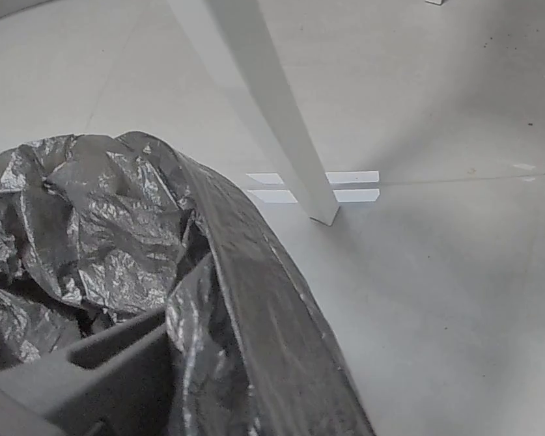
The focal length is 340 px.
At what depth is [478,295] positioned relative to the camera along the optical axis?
0.931ft

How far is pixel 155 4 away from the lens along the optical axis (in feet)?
1.884

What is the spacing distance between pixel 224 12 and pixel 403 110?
30.1 cm

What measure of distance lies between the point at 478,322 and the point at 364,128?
23.8 centimetres

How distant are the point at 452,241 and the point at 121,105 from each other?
1.595 feet

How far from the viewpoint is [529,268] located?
27.1cm

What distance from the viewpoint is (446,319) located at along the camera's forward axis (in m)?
0.289

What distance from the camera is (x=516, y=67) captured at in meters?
0.321

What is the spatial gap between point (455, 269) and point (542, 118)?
0.213 m

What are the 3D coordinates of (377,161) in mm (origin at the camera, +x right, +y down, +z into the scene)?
(111, -59, 351)

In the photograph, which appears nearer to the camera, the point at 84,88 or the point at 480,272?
the point at 480,272

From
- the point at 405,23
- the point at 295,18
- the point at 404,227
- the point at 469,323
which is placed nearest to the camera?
the point at 469,323

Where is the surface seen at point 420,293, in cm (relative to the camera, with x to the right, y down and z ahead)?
(13.3, 7.7, 30.3)

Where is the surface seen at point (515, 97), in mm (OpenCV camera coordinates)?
(286, -133, 313)

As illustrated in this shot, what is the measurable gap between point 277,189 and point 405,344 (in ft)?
0.668

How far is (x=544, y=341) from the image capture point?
25.1cm

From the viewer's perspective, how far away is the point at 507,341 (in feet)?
0.867

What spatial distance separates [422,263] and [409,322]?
57 mm

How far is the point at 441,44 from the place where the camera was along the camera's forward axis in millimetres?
365

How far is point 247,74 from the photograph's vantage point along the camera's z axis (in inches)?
5.58

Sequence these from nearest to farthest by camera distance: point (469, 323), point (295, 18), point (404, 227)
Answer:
point (469, 323) → point (404, 227) → point (295, 18)

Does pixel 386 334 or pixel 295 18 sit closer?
pixel 386 334

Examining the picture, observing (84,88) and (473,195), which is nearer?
(473,195)
